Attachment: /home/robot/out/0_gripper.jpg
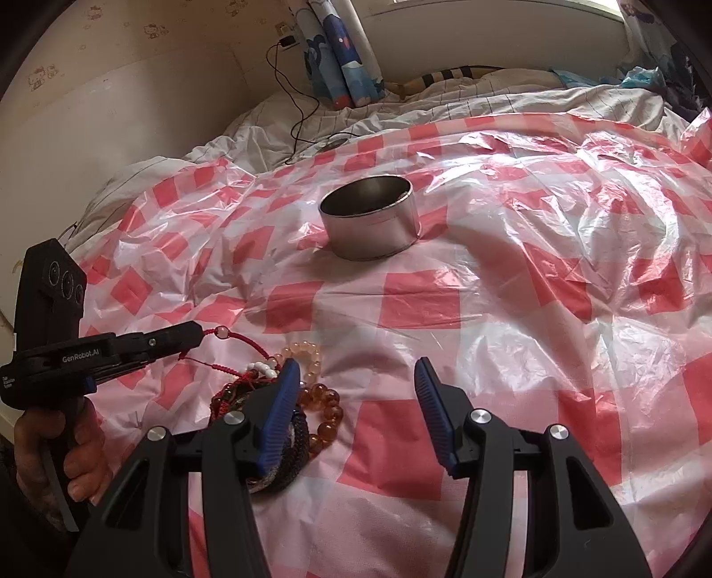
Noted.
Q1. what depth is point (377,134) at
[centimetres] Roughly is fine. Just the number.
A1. 59

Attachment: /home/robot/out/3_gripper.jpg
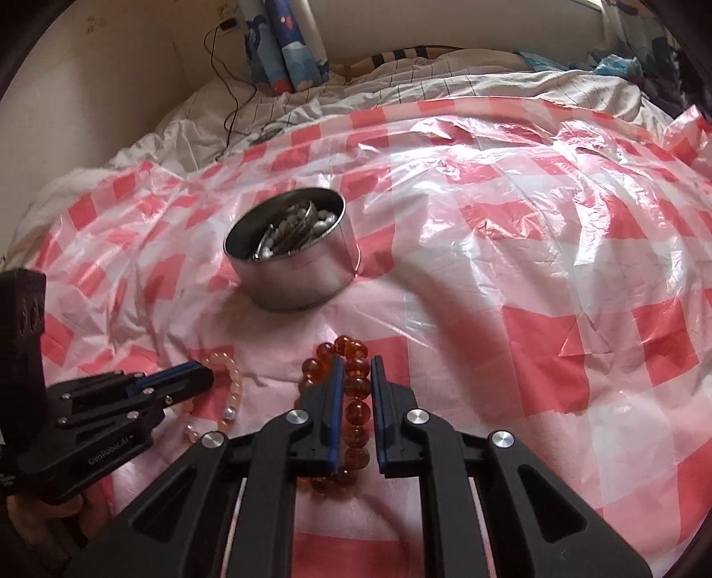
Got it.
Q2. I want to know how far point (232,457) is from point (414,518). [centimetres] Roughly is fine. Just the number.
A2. 8

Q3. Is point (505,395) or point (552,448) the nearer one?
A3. point (552,448)

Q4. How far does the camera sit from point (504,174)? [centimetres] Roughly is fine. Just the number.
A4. 23

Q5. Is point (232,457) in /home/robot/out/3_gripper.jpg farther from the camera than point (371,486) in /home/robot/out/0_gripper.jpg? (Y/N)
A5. N.

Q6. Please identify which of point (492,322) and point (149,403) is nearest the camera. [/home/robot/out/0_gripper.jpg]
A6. point (492,322)

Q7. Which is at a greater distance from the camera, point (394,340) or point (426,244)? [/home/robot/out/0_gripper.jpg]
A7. point (426,244)

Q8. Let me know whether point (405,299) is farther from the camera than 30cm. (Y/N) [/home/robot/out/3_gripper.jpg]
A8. N.

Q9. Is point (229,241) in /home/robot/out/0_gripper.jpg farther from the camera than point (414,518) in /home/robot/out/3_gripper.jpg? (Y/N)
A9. Y.

